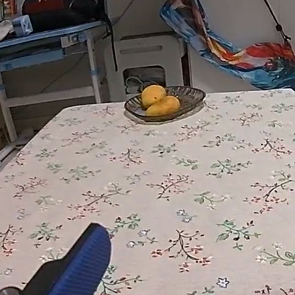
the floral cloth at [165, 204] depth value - 348 mm
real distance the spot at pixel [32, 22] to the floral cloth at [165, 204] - 1146 mm
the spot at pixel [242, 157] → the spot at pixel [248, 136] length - 63 mm
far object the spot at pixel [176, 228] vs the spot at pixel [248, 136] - The spot at pixel [248, 136]
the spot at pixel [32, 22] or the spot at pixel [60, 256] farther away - The spot at pixel [32, 22]
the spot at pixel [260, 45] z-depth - 1268 mm
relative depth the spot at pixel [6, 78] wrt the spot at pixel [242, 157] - 1353 mm
